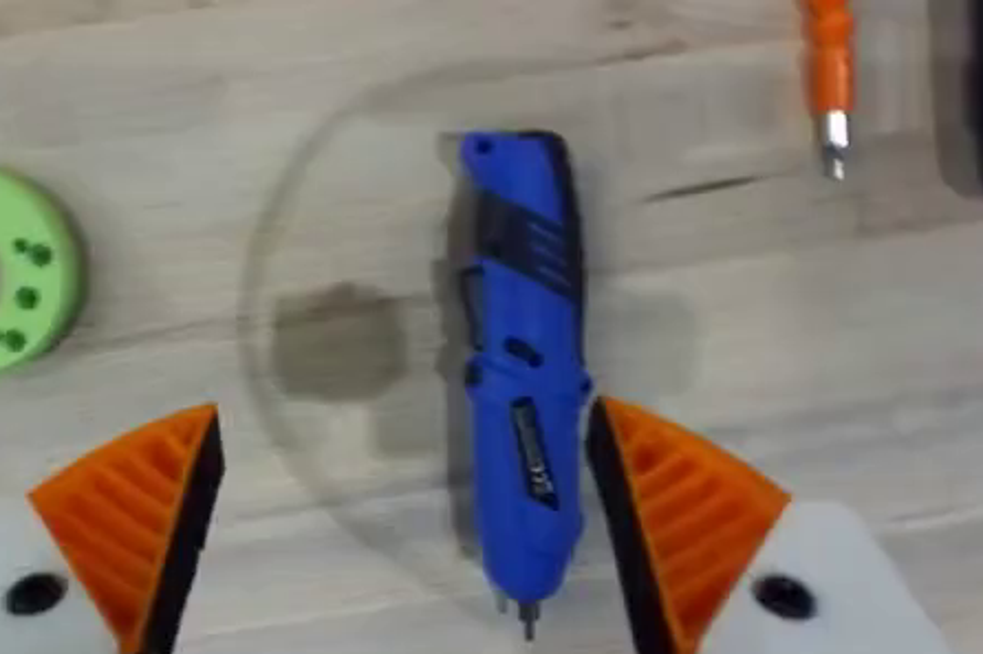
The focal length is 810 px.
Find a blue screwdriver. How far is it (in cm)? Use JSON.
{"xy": [521, 278], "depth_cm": 32.6}
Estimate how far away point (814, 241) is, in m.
0.36
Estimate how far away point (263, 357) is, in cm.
36.9
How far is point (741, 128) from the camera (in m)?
0.35
